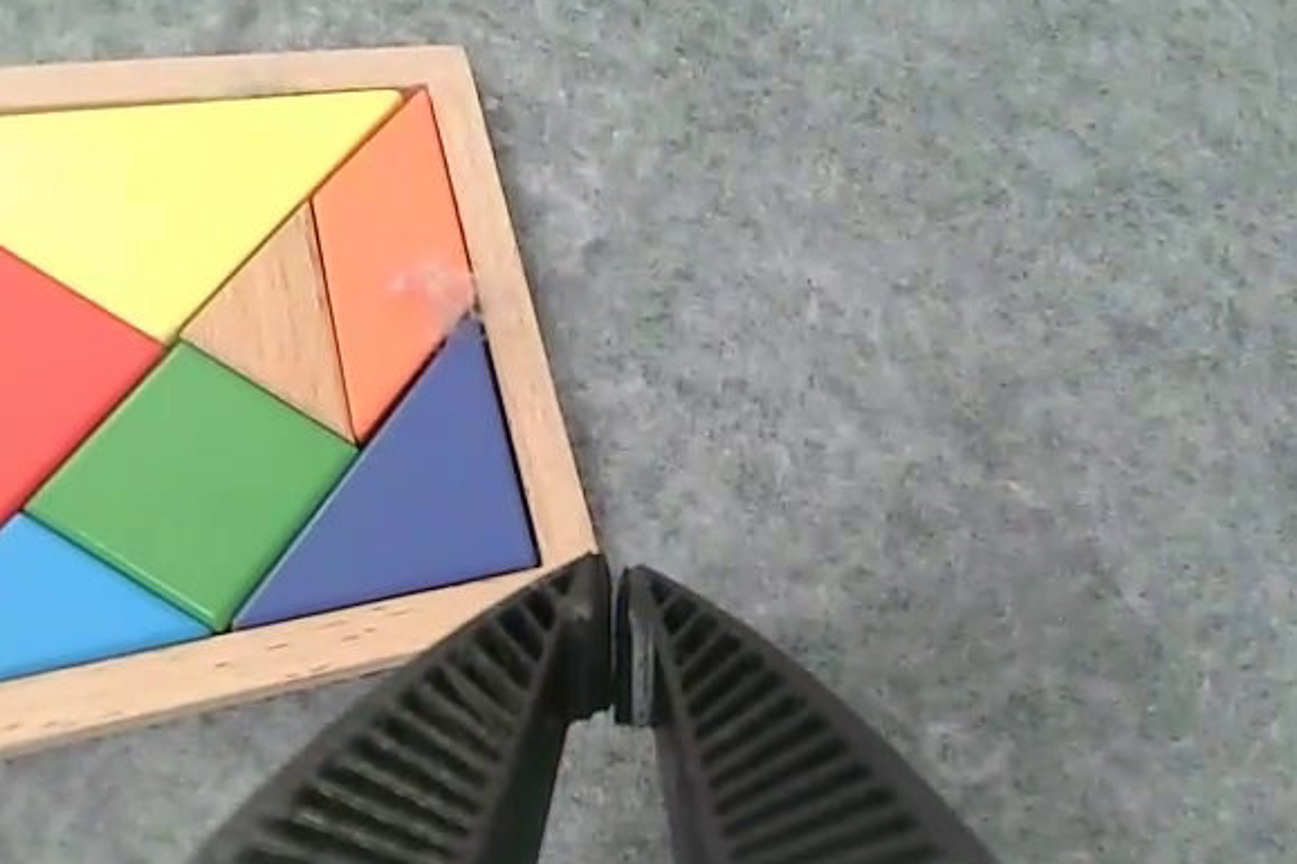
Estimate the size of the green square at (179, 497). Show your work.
Physical size ~ 3.6 cm
Opposite edges: (131, 575), (251, 385)
Size in pixels = sqrt((251 - 131)**2 + (575 - 385)**2) = 225 px
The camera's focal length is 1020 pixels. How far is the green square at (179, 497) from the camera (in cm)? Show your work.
Distance from the camera = focal length * physical size / size in pixels = 1020 * 3.6 / 225 = 16.3 cm
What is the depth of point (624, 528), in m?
0.186
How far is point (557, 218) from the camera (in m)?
0.211
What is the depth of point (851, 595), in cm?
18.9
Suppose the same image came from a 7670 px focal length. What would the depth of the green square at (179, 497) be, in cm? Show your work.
Distance from the camera = focal length * physical size / size in pixels = 7670 * 3.6 / 225 = 122.7 cm
